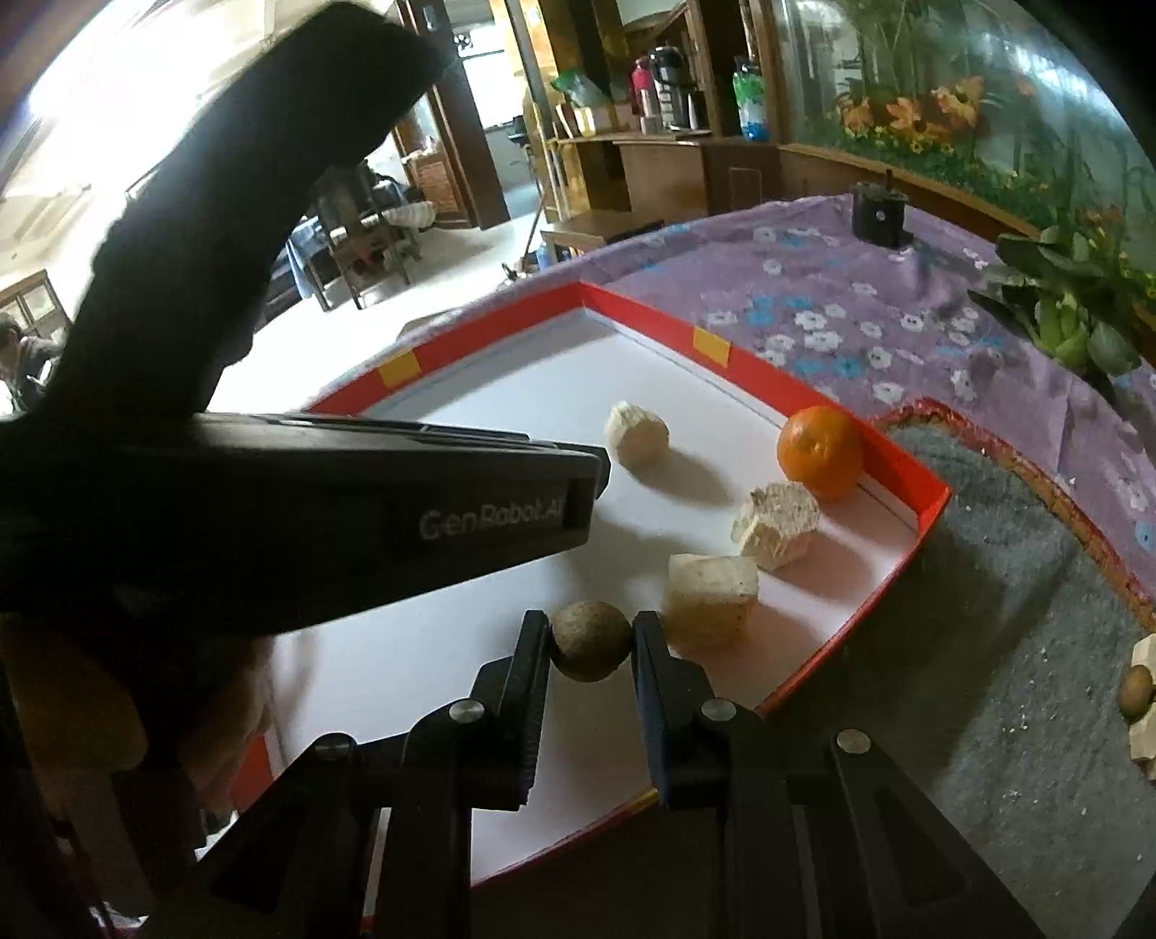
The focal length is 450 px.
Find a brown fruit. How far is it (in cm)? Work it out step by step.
Location: (592, 643)
Opposite edges: (591, 601), (591, 681)
Span in pixels = 681 - 601 = 80 px
True span ≈ 2.1 cm
Distance = focal length · true span / span in pixels = 450 · 2.1 / 80 = 11.8 cm
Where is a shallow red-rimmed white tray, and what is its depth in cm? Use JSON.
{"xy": [543, 366], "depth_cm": 25.3}
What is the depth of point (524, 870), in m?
0.079
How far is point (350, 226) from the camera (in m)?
2.156
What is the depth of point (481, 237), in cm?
294.2
